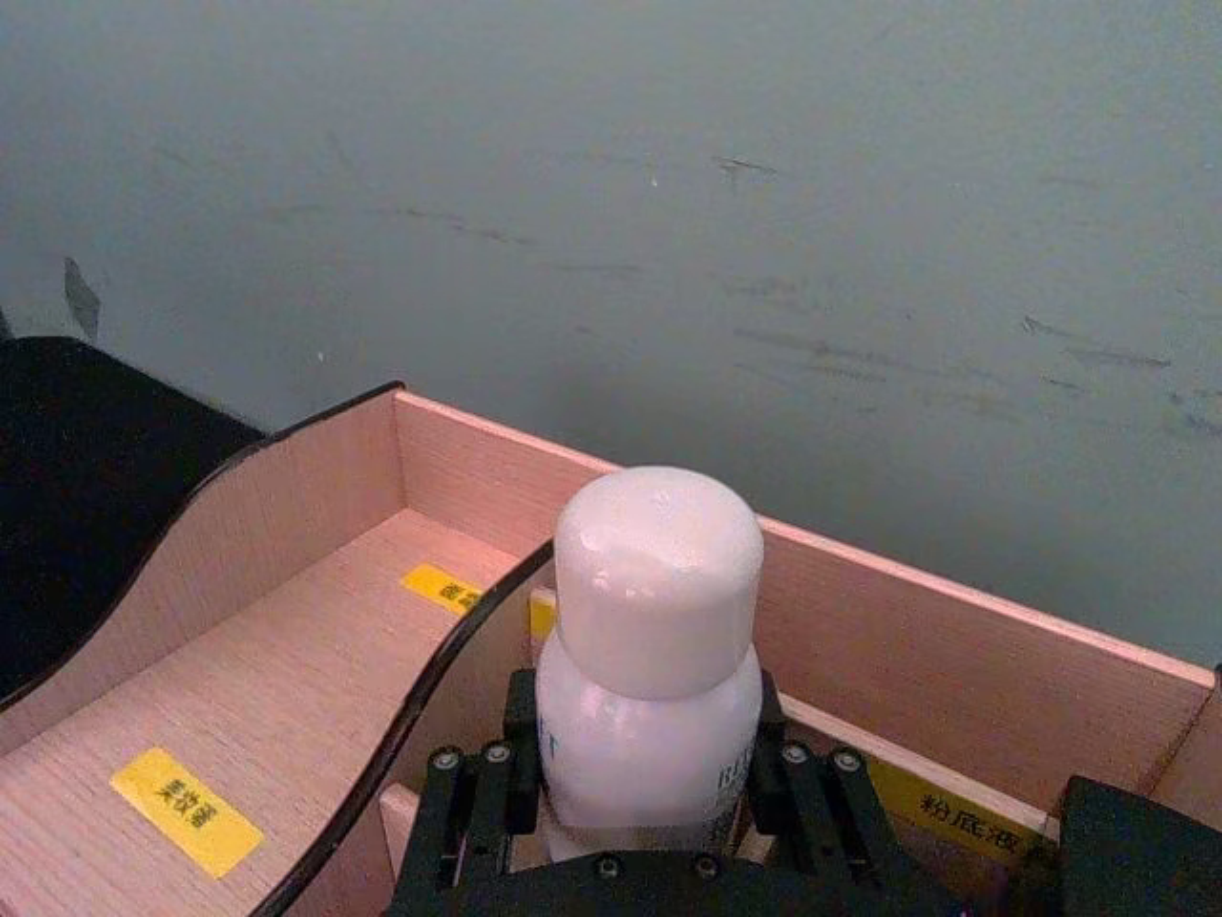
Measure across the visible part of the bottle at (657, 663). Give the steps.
Physical size ≈ 3.9 cm
Edge pixels: (539, 662), (759, 664)
Size in the image = √((759 − 539)² + (664 − 662)²) = 220 px
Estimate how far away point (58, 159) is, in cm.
57.1
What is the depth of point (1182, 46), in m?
0.187
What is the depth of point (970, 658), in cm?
20.1
